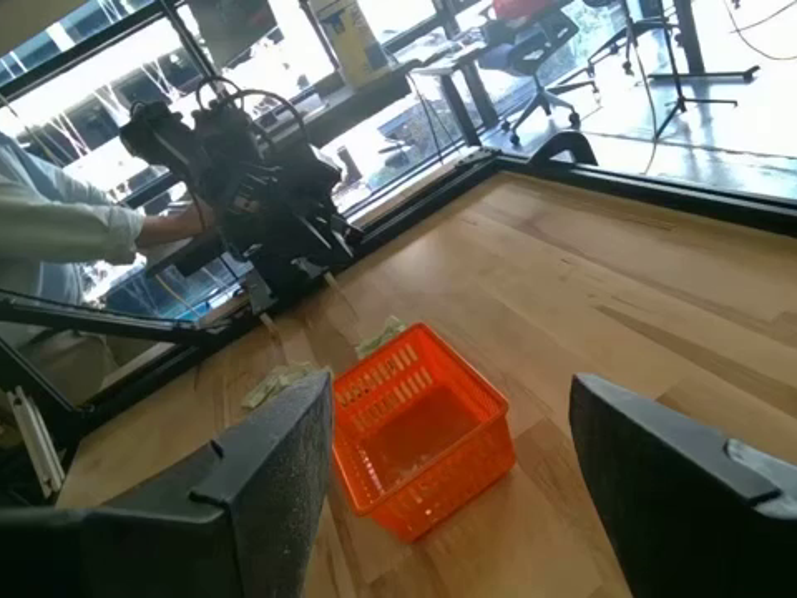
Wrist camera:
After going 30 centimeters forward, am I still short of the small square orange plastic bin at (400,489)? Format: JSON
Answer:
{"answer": false}
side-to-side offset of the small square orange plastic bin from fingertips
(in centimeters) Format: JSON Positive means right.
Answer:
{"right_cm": -1.4}
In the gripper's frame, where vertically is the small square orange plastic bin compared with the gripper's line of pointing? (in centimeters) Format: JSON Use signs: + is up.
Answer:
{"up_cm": -15.9}
